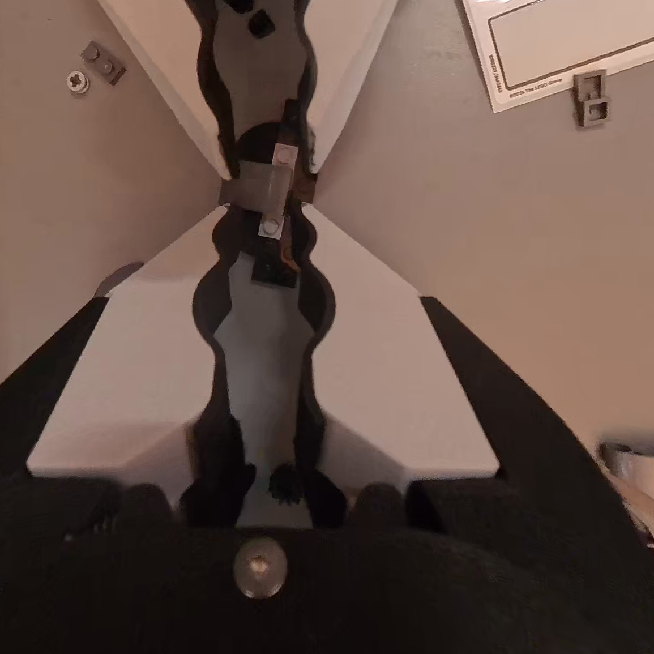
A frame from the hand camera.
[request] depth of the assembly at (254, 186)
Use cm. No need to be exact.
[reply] 14 centimeters
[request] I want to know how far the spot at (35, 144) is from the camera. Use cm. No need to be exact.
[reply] 16 centimeters
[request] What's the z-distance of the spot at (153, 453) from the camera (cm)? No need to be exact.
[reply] 7 centimeters
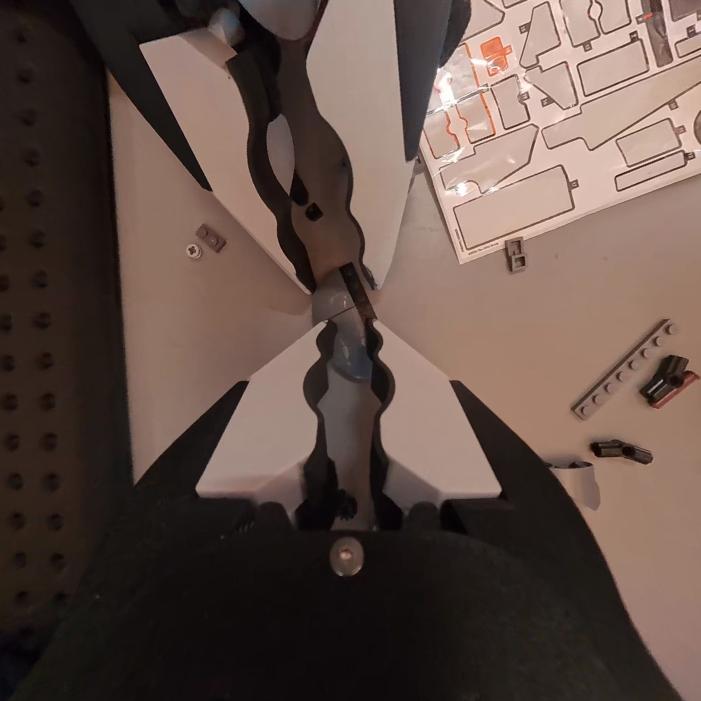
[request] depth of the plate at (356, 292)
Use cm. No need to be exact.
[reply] 16 centimeters
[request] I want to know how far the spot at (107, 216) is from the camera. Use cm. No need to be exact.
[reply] 17 centimeters
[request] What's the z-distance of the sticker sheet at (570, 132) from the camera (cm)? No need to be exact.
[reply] 15 centimeters
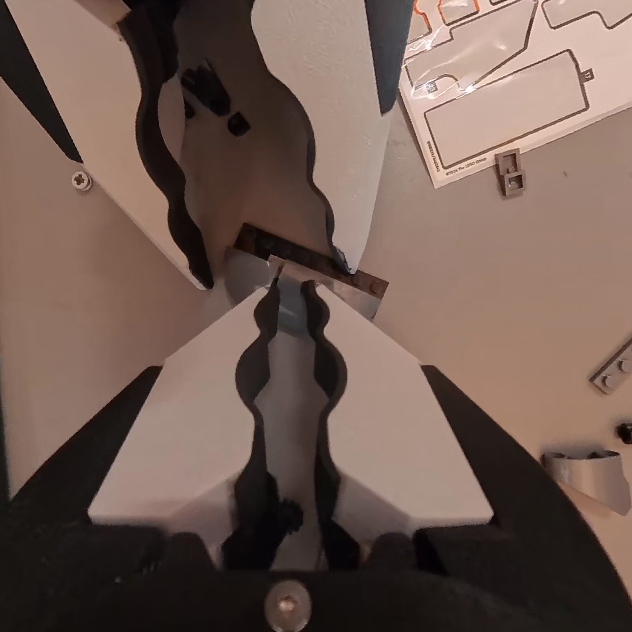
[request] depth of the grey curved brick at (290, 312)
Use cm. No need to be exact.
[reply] 16 centimeters
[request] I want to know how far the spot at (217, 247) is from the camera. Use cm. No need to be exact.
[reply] 17 centimeters
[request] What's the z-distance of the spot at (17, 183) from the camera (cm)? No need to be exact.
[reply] 17 centimeters
